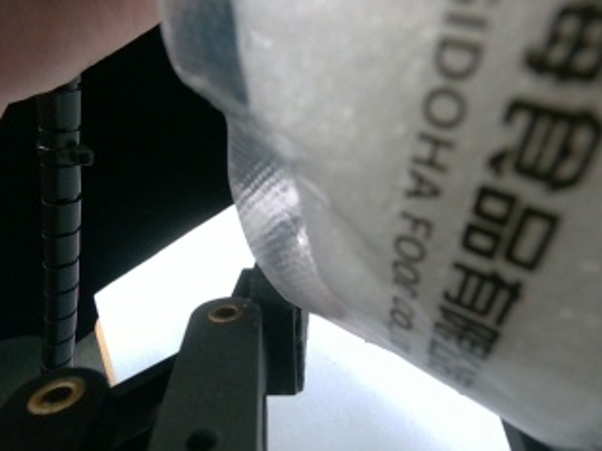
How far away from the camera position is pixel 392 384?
234 millimetres

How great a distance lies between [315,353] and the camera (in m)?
0.27

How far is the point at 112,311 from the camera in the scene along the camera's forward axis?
0.38 m

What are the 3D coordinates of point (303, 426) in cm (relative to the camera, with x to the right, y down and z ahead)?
(0.2, 11.4, 23.7)

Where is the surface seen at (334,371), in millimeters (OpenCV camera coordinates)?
(21, 89, 254)

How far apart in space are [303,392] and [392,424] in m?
0.06

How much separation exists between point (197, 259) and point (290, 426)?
0.19m

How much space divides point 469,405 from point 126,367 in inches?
9.75

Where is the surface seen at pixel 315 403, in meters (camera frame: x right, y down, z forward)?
(0.009, 0.104, 0.244)

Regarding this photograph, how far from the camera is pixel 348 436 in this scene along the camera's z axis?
224 mm

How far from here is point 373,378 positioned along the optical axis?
0.24 metres

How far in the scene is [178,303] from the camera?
35.2 cm

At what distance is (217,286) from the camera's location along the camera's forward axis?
349mm

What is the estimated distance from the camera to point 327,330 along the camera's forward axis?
27.7 cm

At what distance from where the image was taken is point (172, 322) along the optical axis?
0.34 m

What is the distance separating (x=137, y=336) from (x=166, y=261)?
0.255ft
